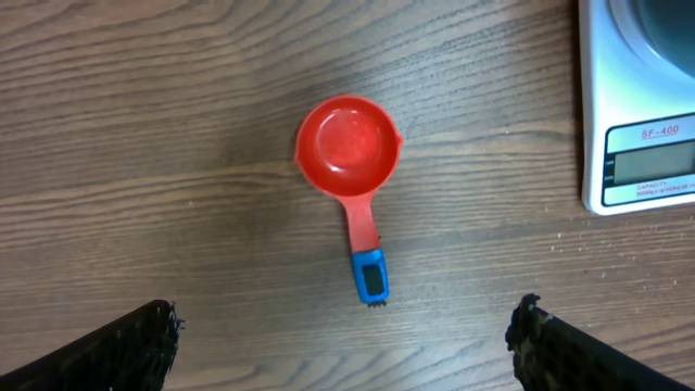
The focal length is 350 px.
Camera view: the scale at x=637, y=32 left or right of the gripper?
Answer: right
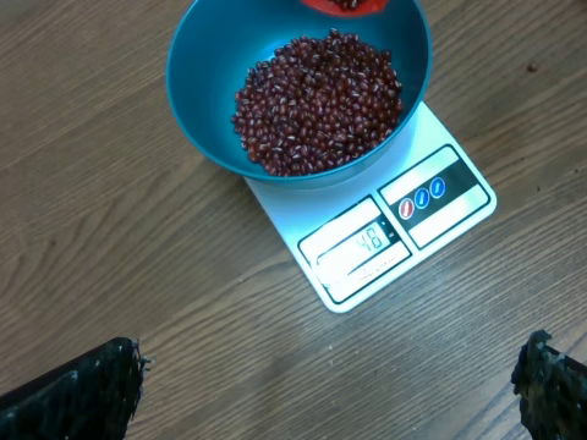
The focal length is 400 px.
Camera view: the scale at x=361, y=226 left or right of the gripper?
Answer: right
